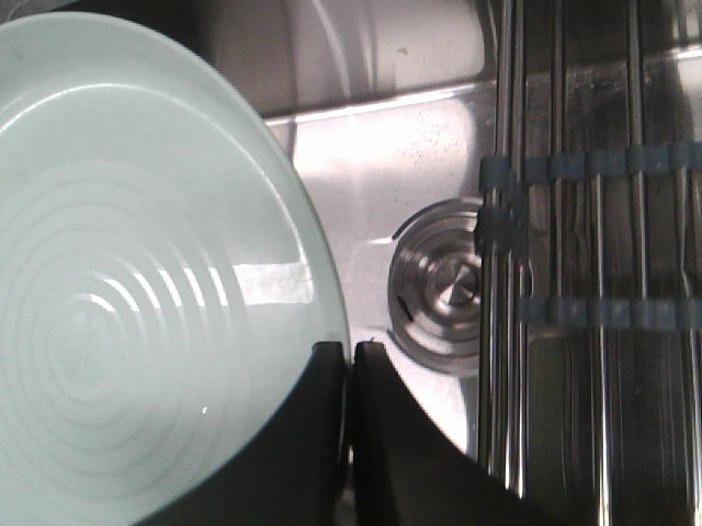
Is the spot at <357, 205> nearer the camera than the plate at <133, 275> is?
no
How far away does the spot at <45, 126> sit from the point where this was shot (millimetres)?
~179 millimetres
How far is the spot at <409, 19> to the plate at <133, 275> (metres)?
~0.286 metres
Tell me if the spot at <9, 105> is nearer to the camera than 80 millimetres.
no
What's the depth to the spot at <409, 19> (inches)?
~14.8 inches
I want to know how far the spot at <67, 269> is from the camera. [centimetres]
~17.8 centimetres
